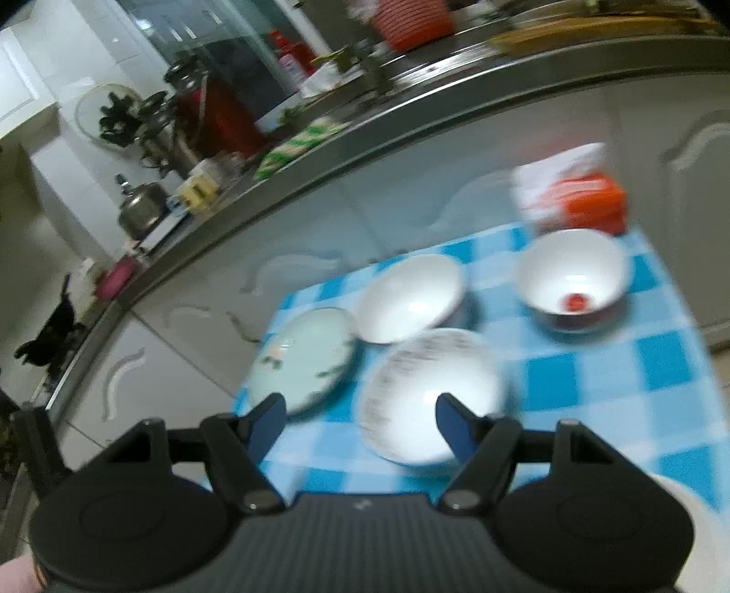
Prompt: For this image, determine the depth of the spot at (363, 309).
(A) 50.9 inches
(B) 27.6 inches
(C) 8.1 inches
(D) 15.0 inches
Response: D

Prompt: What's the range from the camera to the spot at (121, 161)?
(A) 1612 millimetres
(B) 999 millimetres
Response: B

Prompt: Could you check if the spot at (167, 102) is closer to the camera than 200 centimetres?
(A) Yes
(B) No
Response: A

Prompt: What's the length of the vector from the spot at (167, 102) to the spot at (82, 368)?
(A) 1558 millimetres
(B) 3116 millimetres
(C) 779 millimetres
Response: C

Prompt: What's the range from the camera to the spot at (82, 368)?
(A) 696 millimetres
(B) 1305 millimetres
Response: A

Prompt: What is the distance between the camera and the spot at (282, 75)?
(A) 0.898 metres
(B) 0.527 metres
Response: A

